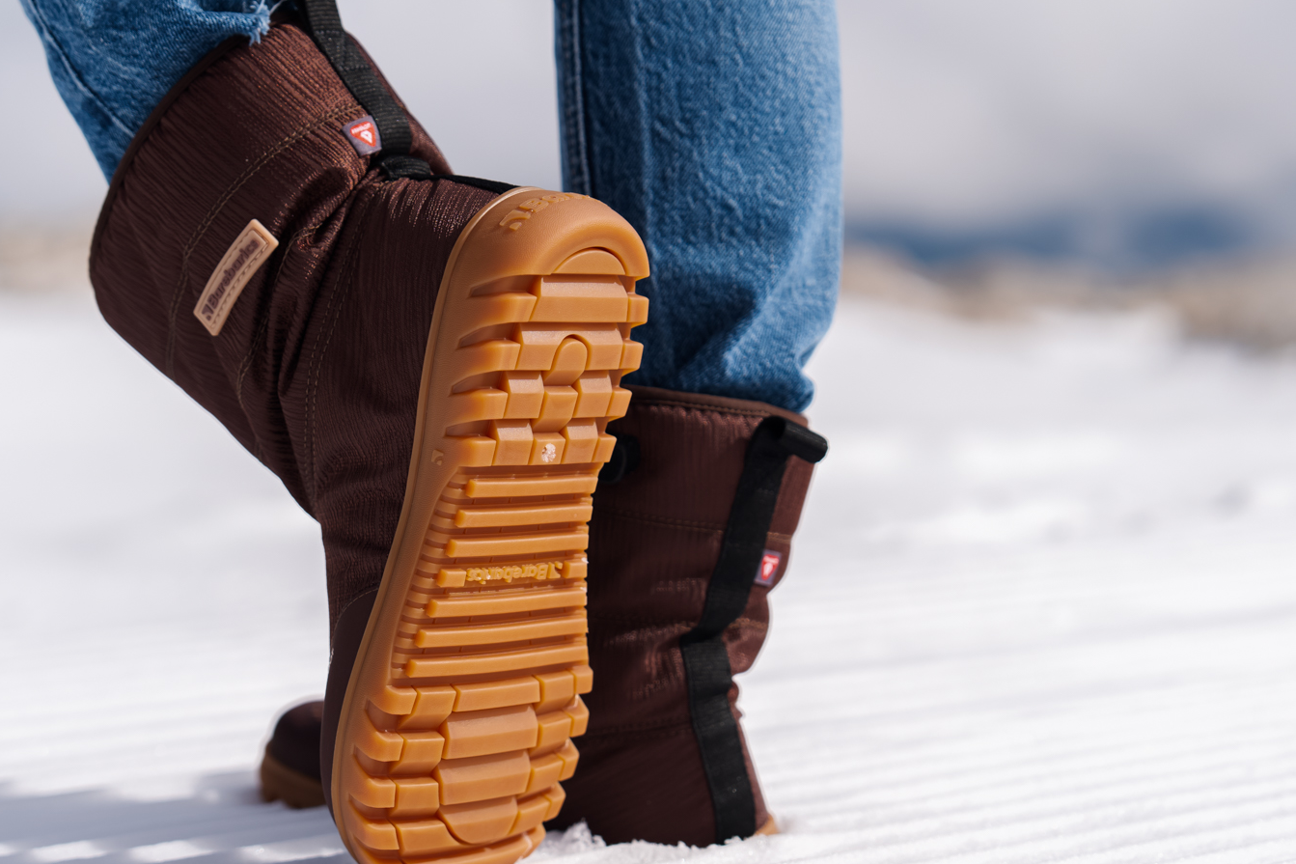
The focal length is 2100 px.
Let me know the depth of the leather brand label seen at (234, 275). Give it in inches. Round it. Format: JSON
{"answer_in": 32}
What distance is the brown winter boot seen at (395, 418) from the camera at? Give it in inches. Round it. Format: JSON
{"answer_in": 31}
